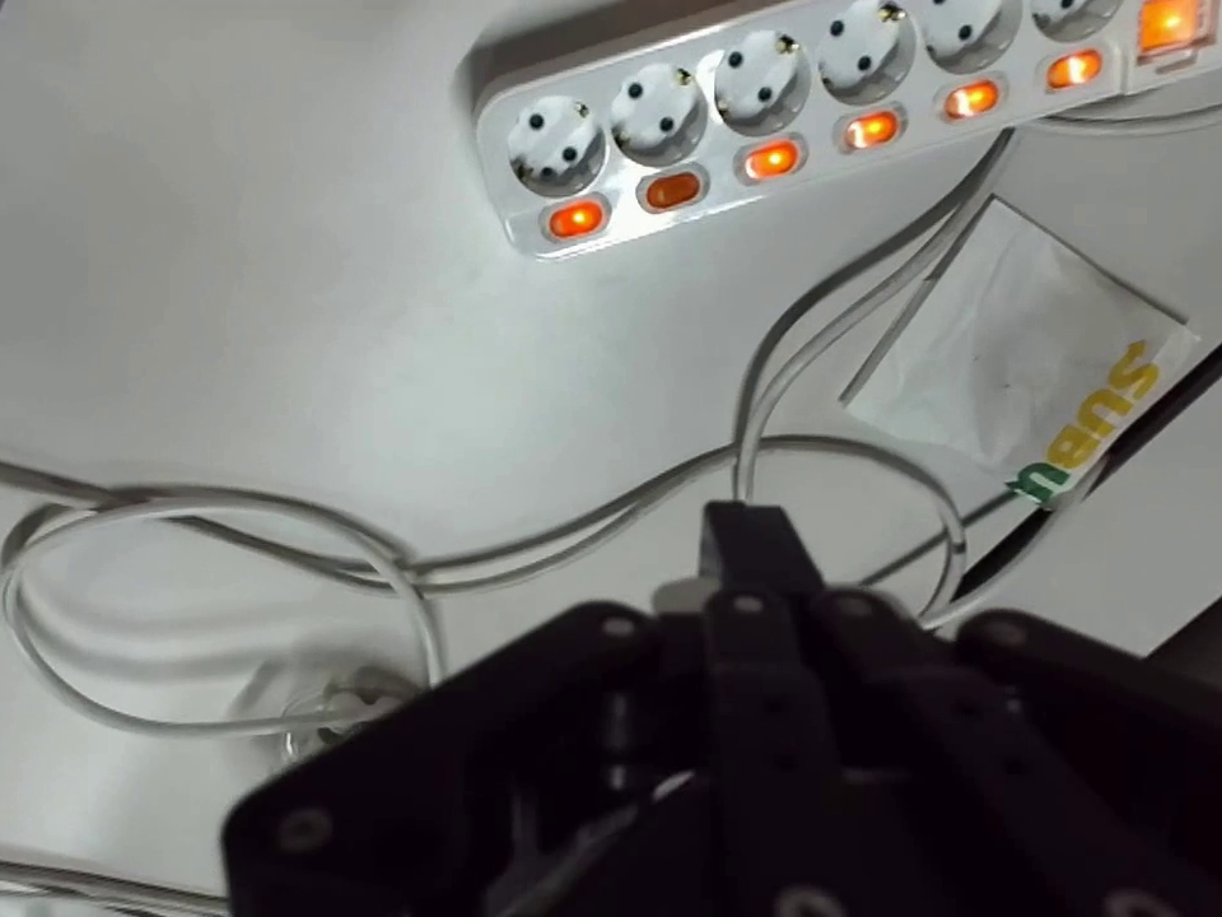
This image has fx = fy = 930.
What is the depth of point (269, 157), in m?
0.40
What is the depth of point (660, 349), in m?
0.47
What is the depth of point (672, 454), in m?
0.50
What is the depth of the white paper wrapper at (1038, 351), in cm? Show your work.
Real span ≈ 11.6 cm
Opposite edges: (967, 457), (1096, 267)
Span in pixels = sqrt((1096 - 967)^2 + (457 - 267)^2) = 230 px
Depth = focal length * real span / span in pixels = 930 * 11.6 / 230 = 46.9 cm
